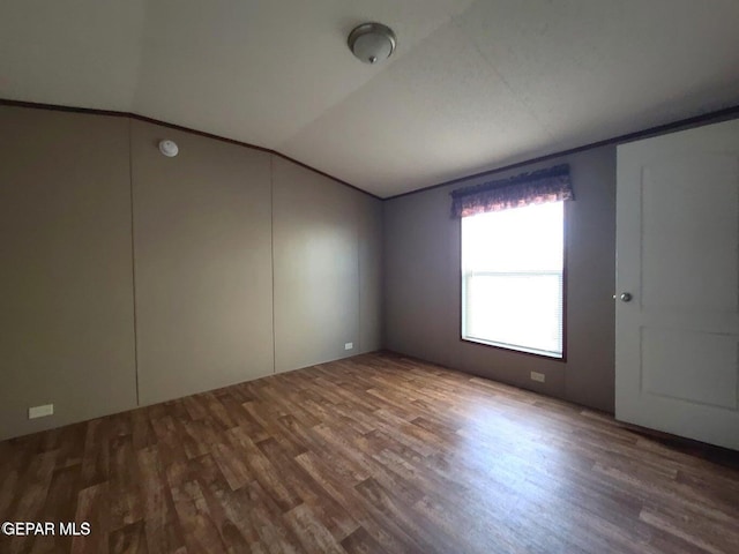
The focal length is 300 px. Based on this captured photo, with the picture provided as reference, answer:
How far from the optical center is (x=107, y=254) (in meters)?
2.49

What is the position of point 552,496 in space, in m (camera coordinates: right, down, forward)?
(0.96, 1.15, 1.55)

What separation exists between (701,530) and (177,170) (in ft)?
13.9

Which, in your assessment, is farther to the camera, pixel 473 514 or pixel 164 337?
pixel 164 337

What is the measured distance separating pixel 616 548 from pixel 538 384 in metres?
1.74

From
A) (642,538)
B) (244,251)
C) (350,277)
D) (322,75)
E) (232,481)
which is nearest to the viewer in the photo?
(642,538)

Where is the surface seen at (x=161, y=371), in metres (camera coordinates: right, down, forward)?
(-1.92, 0.87, 2.73)

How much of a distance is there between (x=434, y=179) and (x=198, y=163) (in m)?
2.58

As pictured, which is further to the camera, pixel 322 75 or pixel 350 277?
pixel 350 277

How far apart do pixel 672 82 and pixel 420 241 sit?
8.38 feet

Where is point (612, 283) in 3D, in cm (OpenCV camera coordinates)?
(202, 5, 246)

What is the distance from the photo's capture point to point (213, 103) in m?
2.42

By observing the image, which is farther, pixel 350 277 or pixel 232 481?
pixel 350 277

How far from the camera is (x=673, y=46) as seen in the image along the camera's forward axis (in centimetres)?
158

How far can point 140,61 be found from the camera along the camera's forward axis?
1.92m

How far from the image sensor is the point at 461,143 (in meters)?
2.75

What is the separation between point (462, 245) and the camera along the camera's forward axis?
3.55m

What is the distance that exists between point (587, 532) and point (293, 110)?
3.25 metres

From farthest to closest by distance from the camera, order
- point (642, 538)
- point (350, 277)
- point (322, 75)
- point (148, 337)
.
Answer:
point (350, 277), point (148, 337), point (322, 75), point (642, 538)

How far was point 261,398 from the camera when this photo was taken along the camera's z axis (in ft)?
9.18

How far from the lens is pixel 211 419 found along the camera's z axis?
241 centimetres

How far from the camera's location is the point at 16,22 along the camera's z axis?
1544 millimetres

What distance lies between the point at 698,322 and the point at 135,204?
439 cm
